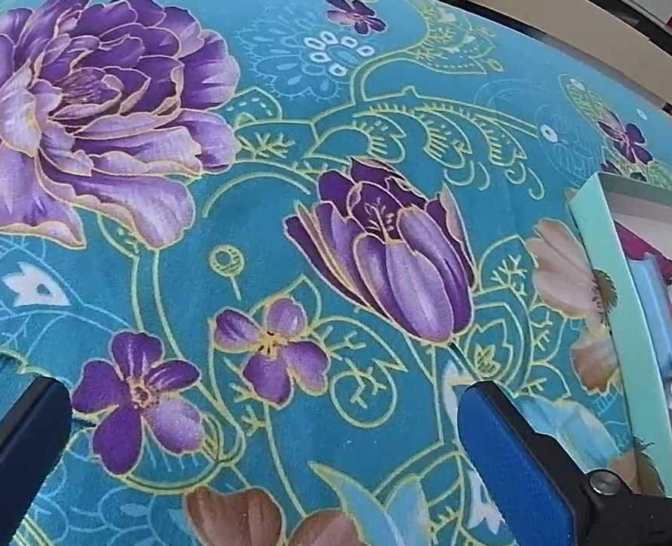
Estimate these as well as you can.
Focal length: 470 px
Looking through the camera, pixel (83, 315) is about 150 mm away.
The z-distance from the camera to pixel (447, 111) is 268 mm.
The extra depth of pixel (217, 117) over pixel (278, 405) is 58 mm.
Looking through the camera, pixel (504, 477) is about 91 mm away.
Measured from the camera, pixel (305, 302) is 184 mm away.
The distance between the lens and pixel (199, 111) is 217 mm.
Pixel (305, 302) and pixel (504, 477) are 111 mm apart.
